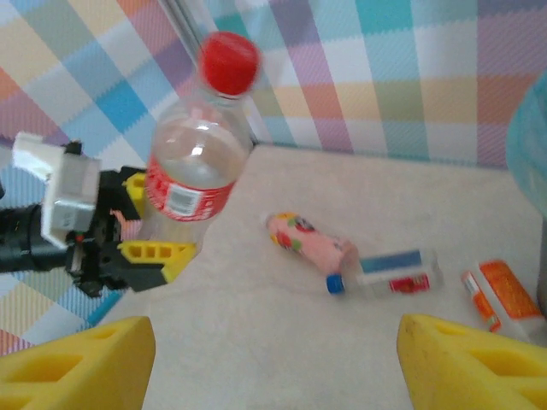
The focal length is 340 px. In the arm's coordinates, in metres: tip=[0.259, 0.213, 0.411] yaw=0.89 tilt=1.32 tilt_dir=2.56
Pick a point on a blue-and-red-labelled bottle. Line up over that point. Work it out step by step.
Blue-and-red-labelled bottle: pixel (389, 273)
Going straight down, the gripper lands: below the picture
Offset right in the picture ≈ 0.043 m
Offset up in the picture ≈ 0.251 m
Picture right, in the arm's axes = (cos(yaw), sin(yaw)) = (cos(0.89), sin(0.89)) = (0.629, 0.777)
Picture up, in the arm's axes = (-sin(yaw), cos(yaw)) = (-0.777, 0.629)
Move = offset right × picture right + offset up × picture up = 0.043 × (0.629, 0.777) + 0.251 × (-0.777, 0.629) = (-0.168, 0.191) m
New position = tip + move = (0.259, 0.213) + (-0.168, 0.191) = (0.091, 0.404) m
Length of the move = √((-0.168)² + 0.191²) = 0.254 m
Already lined up (within 0.02 m)? 0.254 ≥ 0.02, so no
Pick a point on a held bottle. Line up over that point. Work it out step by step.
Held bottle: pixel (192, 170)
Going straight down, the gripper lands: below the picture
Offset right in the picture ≈ -0.057 m
Offset up in the picture ≈ 0.121 m
Picture right, in the arm's axes = (cos(yaw), sin(yaw)) = (cos(0.89), sin(0.89)) = (0.629, 0.777)
Picture up, in the arm's axes = (-sin(yaw), cos(yaw)) = (-0.777, 0.629)
Move = offset right × picture right + offset up × picture up = -0.057 × (0.629, 0.777) + 0.121 × (-0.777, 0.629) = (-0.130, 0.032) m
New position = tip + move = (0.259, 0.213) + (-0.130, 0.032) = (0.129, 0.245) m
Length of the move = √((-0.130)² + 0.032²) = 0.134 m
Already lined up (within 0.02 m)? 0.134 ≥ 0.02, so no
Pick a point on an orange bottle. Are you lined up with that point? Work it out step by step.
Orange bottle: pixel (496, 299)
Going straight down, the gripper lands: below the picture
Offset right in the picture ≈ 0.149 m
Offset up in the picture ≈ 0.175 m
Picture right, in the arm's axes = (cos(yaw), sin(yaw)) = (cos(0.89), sin(0.89)) = (0.629, 0.777)
Picture up, in the arm's axes = (-sin(yaw), cos(yaw)) = (-0.777, 0.629)
Move = offset right × picture right + offset up × picture up = 0.149 × (0.629, 0.777) + 0.175 × (-0.777, 0.629) = (-0.042, 0.226) m
New position = tip + move = (0.259, 0.213) + (-0.042, 0.226) = (0.217, 0.439) m
Length of the move = √((-0.042)² + 0.226²) = 0.230 m
Lined up (within 0.02 m)? 0.230 ≥ 0.02, so no
